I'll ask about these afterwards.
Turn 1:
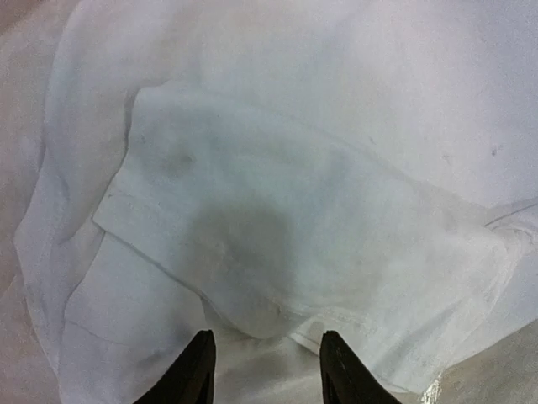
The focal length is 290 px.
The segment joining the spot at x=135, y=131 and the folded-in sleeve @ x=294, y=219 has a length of eight centimetres.
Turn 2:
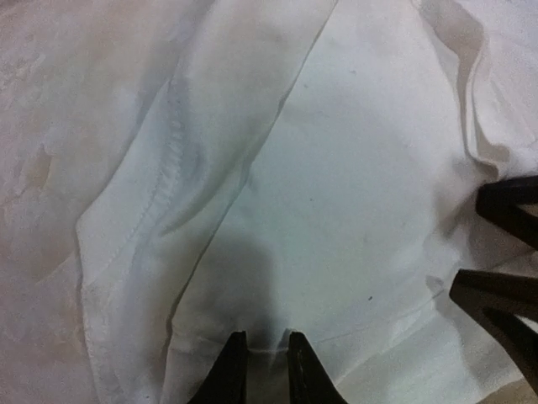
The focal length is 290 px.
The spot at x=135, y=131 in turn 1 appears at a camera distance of eleven centimetres.
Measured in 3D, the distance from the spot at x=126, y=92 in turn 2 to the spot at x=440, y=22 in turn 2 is seventeen centimetres.
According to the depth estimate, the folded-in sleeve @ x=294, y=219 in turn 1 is eleven centimetres from the camera.
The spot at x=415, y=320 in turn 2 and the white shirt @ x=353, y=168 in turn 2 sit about seven centimetres from each other.
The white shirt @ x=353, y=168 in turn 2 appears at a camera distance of eleven centimetres.
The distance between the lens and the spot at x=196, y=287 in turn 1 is twelve centimetres.
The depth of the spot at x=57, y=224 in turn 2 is ten centimetres.
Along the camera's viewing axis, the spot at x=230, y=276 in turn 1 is twelve centimetres out.
